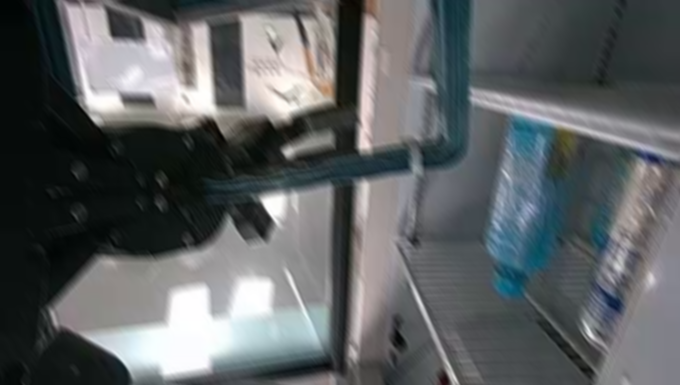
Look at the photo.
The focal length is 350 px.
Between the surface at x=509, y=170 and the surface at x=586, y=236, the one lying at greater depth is the surface at x=586, y=236.
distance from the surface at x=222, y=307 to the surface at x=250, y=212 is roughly 31 centimeters
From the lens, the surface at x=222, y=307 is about 67 centimeters away.
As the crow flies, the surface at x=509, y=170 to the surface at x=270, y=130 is 26 centimeters.
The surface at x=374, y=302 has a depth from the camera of 68 centimeters.
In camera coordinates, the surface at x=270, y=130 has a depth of 41 centimeters.
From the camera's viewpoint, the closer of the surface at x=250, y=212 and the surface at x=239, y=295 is the surface at x=250, y=212.
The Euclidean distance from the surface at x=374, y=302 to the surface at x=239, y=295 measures 26 centimeters.
